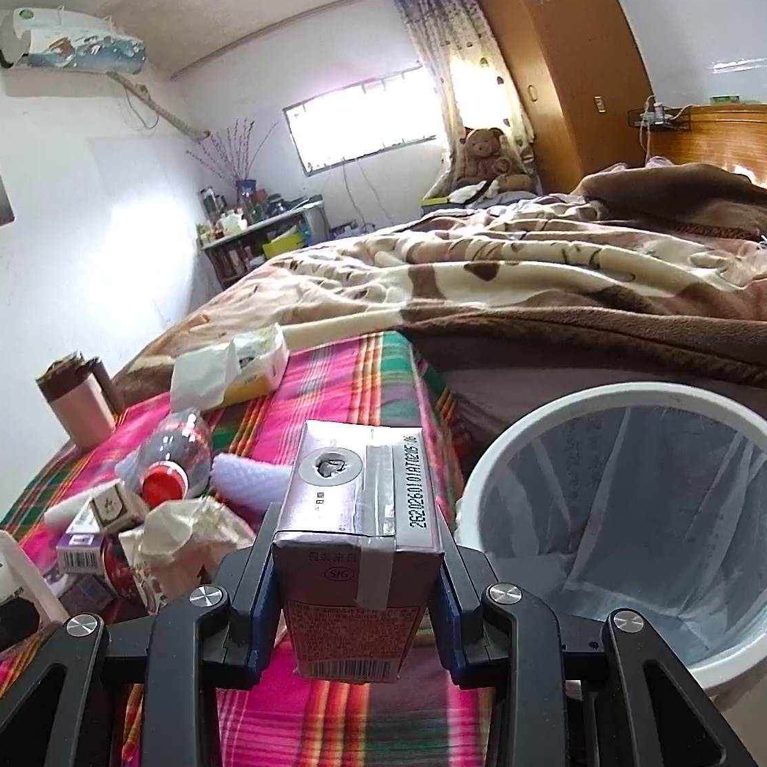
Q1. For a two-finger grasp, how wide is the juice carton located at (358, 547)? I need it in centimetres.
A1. 3.5

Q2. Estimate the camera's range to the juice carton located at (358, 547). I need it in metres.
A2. 0.084

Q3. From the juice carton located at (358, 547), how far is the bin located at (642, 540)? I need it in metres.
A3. 0.343

